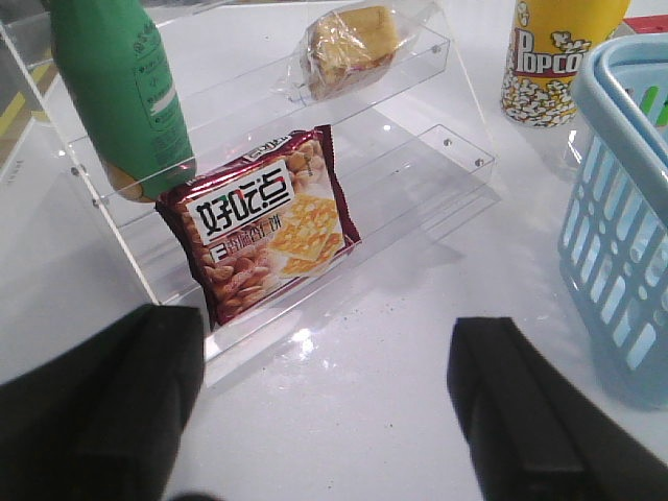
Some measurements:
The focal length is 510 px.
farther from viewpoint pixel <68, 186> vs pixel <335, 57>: pixel <68, 186>
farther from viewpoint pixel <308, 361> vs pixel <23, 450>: pixel <308, 361>
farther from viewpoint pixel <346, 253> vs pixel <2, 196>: pixel <2, 196>
